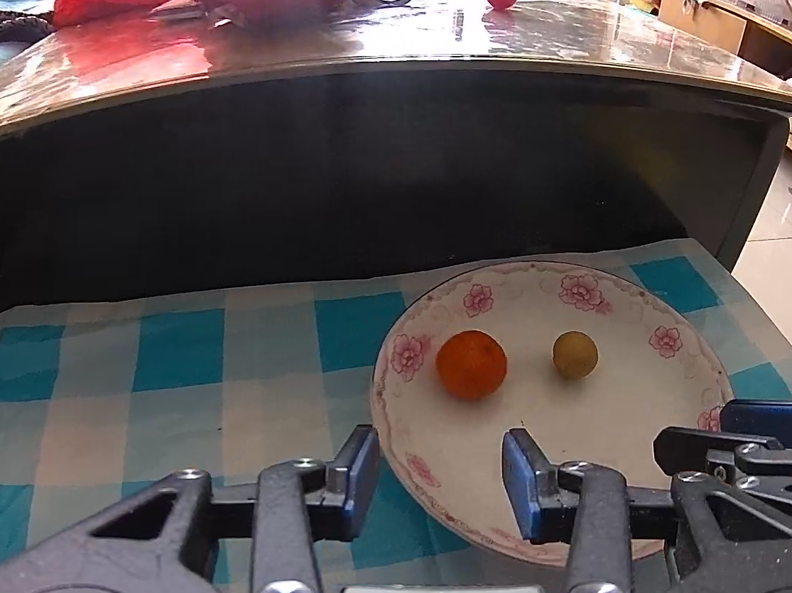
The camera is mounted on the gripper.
To reach the orange fruit located at 472,364, which way would the flowered plate located at 614,285 need to slide across the image, right or left?
left
Is the width of the smaller yellow-green fruit located at 574,356 under 6 centimetres? Answer yes or no.
yes
The flowered plate located at 614,285 needs to end up where the smaller yellow-green fruit located at 574,356 is; how far left/right, up/down and forward/back should it go by the camera's axes?
left 3.2 centimetres, down 3.9 centimetres, back 2.8 centimetres
